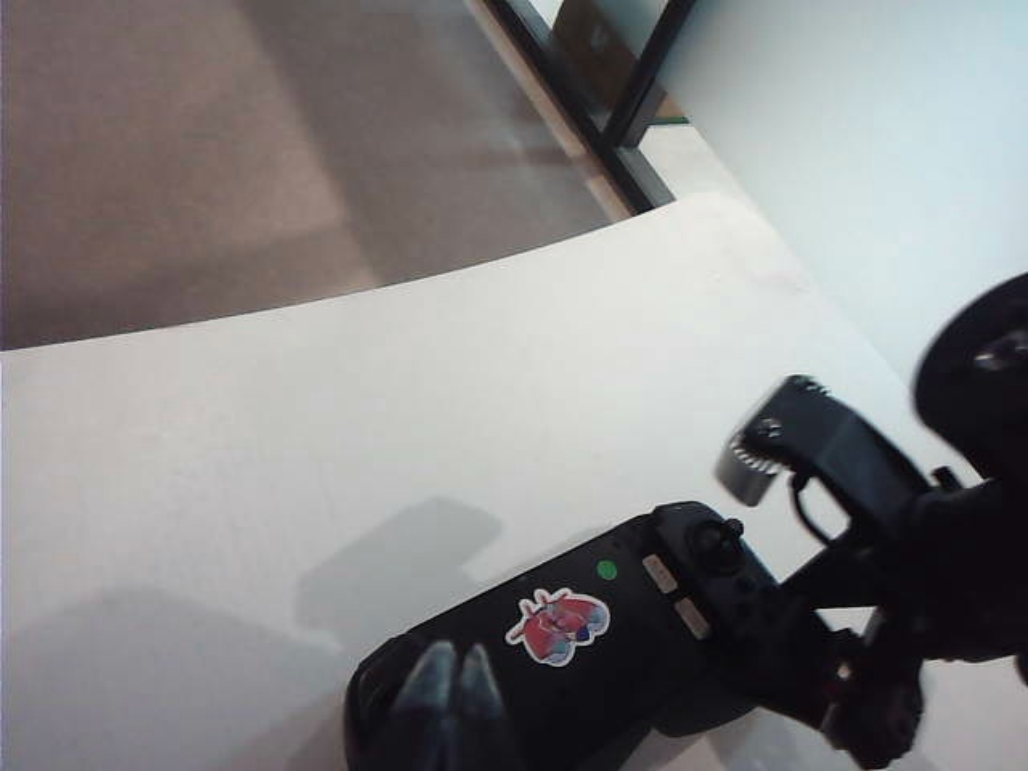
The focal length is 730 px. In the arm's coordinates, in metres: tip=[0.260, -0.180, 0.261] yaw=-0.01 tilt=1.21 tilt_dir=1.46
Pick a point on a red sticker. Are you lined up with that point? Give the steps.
Red sticker: at (558, 622)
Spot straight below the gripper: below the image
Offset right in the image: about 0.084 m
Offset up in the image: about 0.100 m
Image right, in the arm's axes = (cos(yaw), sin(yaw)) = (cos(-0.01), sin(-0.01)) = (1.000, -0.010)
Image up, in the arm's axes = (-sin(yaw), cos(yaw)) = (0.010, 1.000)
Move = offset right * image right + offset up * image up = 0.084 * (1.000, -0.010) + 0.100 * (0.010, 1.000) = (0.085, 0.099) m
Goal = tip + move = (0.260, -0.180) + (0.085, 0.099) = (0.345, -0.081) m
Length of the move = sqrt(0.085^2 + 0.099^2) = 0.130 m
Lined up (within 0.02 m)? 0.130 >= 0.02, so no
